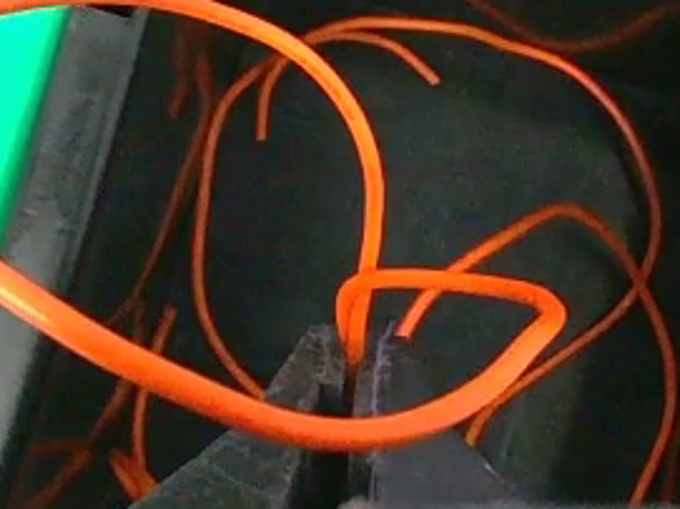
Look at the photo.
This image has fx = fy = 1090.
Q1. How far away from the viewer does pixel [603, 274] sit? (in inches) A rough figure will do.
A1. I'd estimate 8 inches.

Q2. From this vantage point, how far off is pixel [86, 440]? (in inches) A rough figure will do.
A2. The camera is 7 inches from pixel [86, 440].

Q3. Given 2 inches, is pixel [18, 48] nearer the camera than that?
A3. No.

